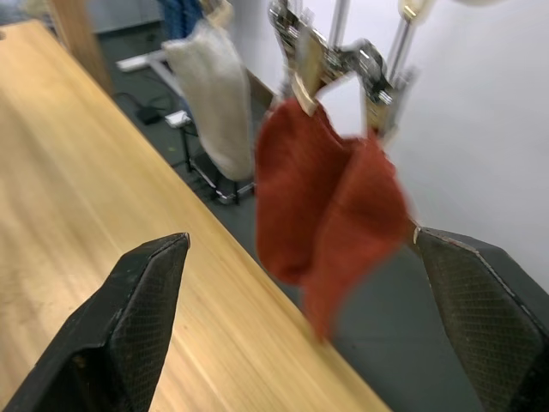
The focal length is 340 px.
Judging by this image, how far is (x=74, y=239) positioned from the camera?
35.5 cm

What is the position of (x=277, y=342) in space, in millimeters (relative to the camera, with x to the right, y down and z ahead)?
(1, 129, 312)

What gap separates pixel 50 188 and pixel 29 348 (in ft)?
0.61

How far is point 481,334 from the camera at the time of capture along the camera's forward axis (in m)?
0.07

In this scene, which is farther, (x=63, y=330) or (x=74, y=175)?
(x=74, y=175)

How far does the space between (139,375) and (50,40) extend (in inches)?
29.64

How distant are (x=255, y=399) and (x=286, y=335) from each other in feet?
0.20

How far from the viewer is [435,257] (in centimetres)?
9.3

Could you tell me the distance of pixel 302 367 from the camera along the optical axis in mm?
302

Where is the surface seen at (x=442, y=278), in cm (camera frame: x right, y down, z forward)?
(4.4, 2.0, 8.8)

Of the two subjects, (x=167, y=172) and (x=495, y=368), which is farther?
(x=167, y=172)

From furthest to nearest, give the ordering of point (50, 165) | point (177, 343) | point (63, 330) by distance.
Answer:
point (50, 165), point (177, 343), point (63, 330)

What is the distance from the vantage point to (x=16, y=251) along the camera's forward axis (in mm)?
339

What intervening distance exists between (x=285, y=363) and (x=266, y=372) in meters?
0.02

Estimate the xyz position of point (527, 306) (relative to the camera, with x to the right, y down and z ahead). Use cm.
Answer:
(4.7, 1.9, 6.2)

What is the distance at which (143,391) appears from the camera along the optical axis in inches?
2.70

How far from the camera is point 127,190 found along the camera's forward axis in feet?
1.32

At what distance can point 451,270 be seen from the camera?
0.08 m

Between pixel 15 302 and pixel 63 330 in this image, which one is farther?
pixel 15 302

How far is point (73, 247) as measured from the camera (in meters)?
0.35

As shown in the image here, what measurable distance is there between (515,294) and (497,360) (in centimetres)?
1.4

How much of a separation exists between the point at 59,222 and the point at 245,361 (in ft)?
0.83

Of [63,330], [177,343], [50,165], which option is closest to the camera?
[63,330]
